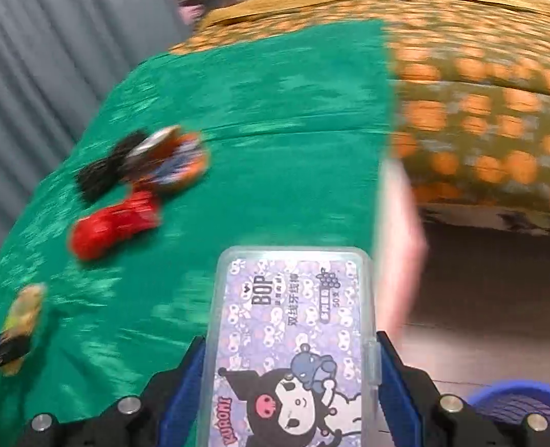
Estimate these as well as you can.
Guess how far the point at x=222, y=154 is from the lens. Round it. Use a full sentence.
In this image, the depth of the point at x=222, y=154 is roughly 35 cm.

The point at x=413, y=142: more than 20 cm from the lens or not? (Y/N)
Y

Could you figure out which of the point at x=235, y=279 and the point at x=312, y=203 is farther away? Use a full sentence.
Depth comparison of the point at x=235, y=279 and the point at x=312, y=203: the farther is the point at x=312, y=203.

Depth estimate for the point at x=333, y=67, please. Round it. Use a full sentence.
In camera coordinates, the point at x=333, y=67 has a depth of 43 cm.

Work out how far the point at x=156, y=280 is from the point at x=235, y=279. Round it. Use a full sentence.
The Euclidean distance from the point at x=156, y=280 to the point at x=235, y=279 measures 16 cm.

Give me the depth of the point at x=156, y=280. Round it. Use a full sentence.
In camera coordinates, the point at x=156, y=280 has a depth of 24 cm.

